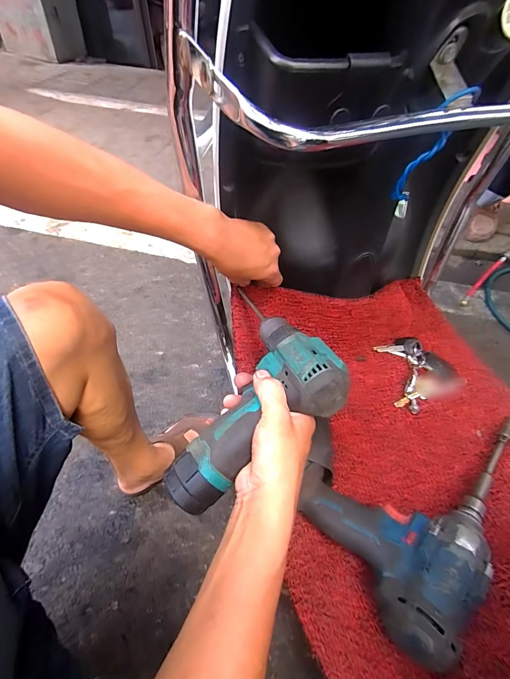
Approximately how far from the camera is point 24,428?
34.1 cm

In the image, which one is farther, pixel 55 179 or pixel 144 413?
pixel 144 413

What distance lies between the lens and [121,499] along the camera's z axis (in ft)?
2.26

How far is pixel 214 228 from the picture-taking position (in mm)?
368

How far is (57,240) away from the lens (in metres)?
1.24

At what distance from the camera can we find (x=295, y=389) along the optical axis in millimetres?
312

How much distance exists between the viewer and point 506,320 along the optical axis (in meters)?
1.01

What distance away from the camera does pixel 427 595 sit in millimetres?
273

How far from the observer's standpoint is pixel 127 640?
55.0cm

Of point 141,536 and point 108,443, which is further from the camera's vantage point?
point 141,536

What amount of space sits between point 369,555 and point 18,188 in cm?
45.3

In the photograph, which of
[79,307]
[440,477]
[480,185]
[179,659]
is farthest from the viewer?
[480,185]

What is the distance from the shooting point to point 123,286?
3.533 ft

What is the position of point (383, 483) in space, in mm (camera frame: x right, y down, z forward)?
(161, 181, 412)

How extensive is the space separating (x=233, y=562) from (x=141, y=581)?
493 millimetres

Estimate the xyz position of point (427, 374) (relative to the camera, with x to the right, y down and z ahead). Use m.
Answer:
(0.275, 0.056, 0.521)

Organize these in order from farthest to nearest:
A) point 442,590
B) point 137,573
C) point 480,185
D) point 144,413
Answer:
1. point 144,413
2. point 137,573
3. point 480,185
4. point 442,590

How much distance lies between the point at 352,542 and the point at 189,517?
0.45m

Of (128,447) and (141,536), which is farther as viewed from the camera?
(141,536)

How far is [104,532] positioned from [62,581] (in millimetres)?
98

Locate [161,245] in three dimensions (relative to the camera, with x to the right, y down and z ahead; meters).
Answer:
(-0.346, -0.346, 1.200)

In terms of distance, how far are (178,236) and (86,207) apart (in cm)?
9.0

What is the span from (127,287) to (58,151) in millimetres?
842
